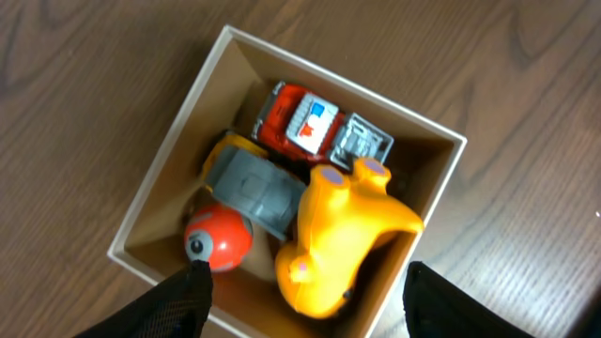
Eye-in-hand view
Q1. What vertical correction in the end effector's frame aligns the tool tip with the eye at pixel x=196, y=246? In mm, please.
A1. 84 mm down

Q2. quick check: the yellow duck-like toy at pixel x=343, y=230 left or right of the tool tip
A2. right

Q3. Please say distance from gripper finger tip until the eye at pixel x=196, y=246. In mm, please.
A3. 163 mm

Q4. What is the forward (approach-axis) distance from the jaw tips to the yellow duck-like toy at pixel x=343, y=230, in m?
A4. 0.082 m

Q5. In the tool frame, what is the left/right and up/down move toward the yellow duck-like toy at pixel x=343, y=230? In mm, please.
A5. 26 mm to the right / 44 mm down

